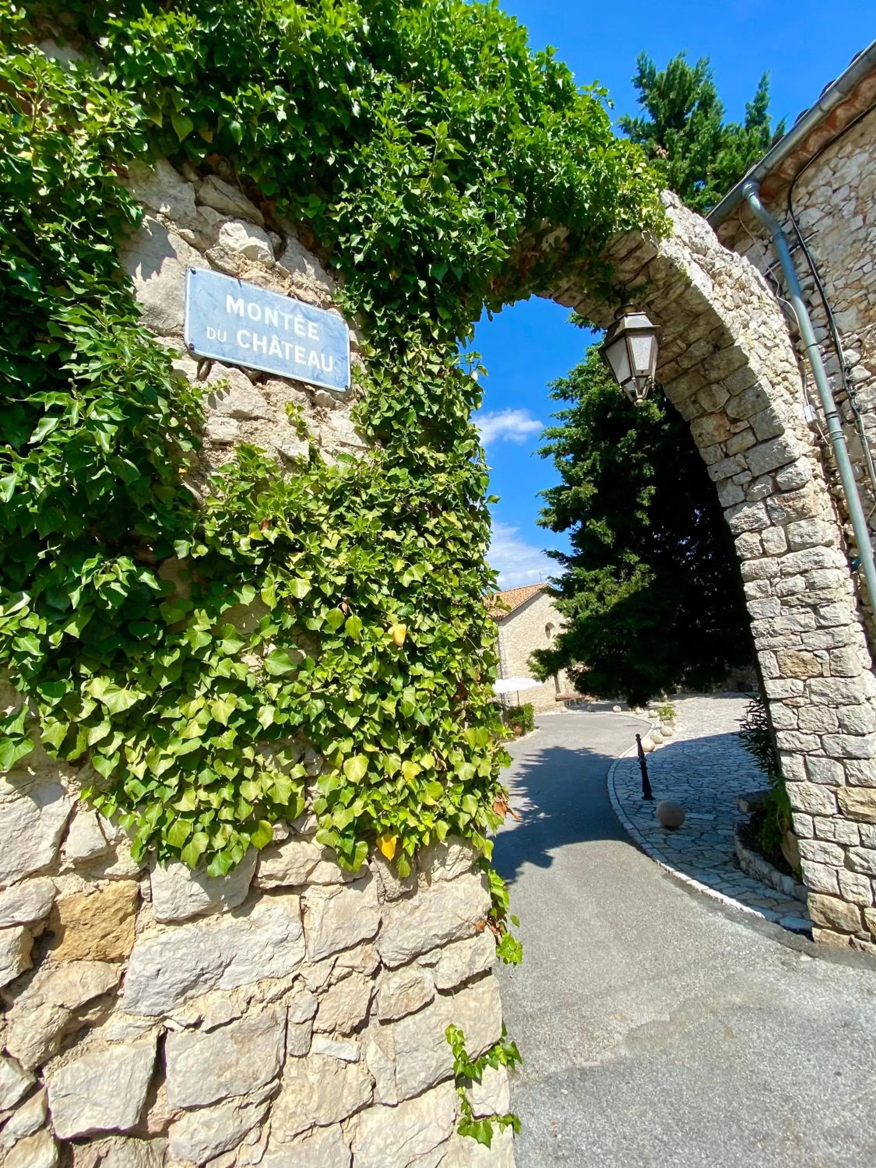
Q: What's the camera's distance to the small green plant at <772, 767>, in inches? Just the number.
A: 167.1
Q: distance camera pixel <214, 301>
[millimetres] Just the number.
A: 1740
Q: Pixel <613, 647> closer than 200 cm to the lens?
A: No.
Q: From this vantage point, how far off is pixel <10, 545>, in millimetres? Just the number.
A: 1430
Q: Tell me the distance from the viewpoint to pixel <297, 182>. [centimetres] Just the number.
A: 189.7
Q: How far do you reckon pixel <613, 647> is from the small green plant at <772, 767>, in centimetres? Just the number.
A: 153.8
